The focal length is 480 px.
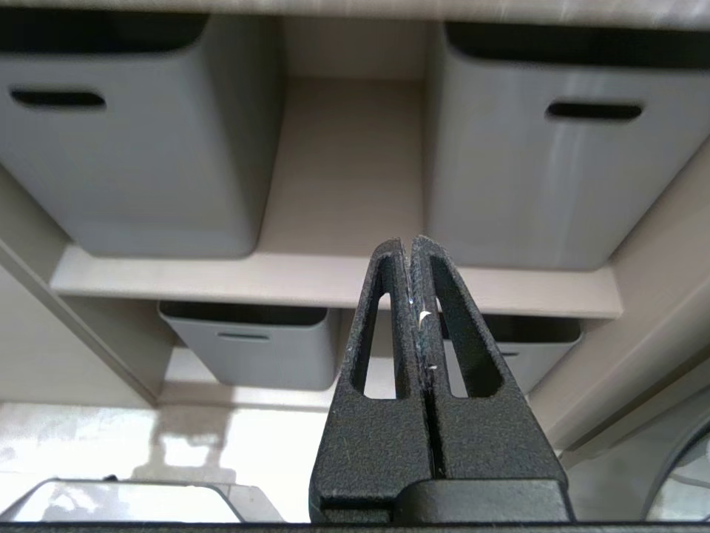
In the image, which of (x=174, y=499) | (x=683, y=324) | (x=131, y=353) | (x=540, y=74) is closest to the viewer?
(x=540, y=74)

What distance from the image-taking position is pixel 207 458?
885 mm

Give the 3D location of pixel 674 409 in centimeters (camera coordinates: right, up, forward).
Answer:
(32.3, -14.4, 47.1)

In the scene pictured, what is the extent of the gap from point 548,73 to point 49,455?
101.7cm

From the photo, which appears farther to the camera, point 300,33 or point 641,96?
point 300,33

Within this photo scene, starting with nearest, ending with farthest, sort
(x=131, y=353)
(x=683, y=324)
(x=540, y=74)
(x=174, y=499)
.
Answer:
(x=540, y=74) < (x=683, y=324) < (x=174, y=499) < (x=131, y=353)

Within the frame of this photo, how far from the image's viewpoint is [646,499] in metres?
0.491

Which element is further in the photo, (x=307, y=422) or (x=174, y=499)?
(x=307, y=422)

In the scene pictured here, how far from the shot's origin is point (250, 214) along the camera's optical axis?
0.560m

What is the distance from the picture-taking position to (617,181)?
0.439 meters

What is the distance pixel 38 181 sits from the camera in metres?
0.484

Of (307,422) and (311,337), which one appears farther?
(307,422)

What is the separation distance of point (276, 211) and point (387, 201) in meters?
0.150

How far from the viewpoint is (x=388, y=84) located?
0.803m

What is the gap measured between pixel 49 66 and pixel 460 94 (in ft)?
1.029

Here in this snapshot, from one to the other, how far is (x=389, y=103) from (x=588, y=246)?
1.334 ft

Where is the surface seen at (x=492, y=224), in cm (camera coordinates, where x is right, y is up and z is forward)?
(14.6, 4.5, 50.5)

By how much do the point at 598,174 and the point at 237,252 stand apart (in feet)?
1.330

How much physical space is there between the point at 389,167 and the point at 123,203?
1.168 ft

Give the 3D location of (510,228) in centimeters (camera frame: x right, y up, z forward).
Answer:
(16.8, 4.2, 51.0)

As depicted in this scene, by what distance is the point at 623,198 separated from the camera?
1.499 feet

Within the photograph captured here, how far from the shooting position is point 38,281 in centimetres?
57.5

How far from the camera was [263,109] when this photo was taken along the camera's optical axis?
0.608 metres
